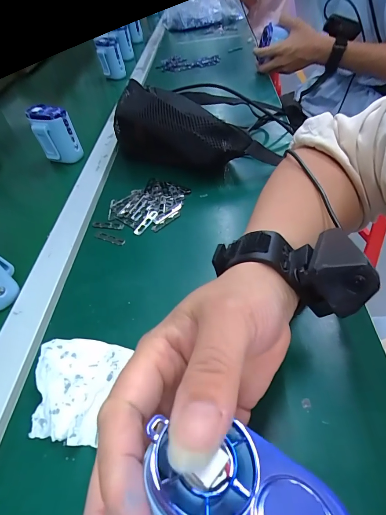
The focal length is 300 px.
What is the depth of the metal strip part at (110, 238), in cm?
36.0
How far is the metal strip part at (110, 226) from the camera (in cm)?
37.7
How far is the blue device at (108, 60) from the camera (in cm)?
78.2
